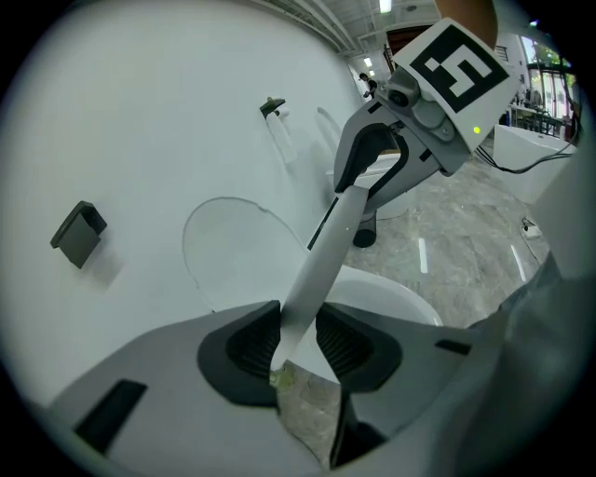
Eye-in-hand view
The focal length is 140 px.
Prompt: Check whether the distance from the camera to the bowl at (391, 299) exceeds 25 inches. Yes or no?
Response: no

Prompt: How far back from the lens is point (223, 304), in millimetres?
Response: ~325 millimetres

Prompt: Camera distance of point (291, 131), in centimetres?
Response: ~90.8 centimetres

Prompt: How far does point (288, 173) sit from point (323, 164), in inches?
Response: ~21.6 inches

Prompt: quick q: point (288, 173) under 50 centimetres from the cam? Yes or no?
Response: no

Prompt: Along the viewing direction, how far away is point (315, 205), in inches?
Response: ~46.9 inches

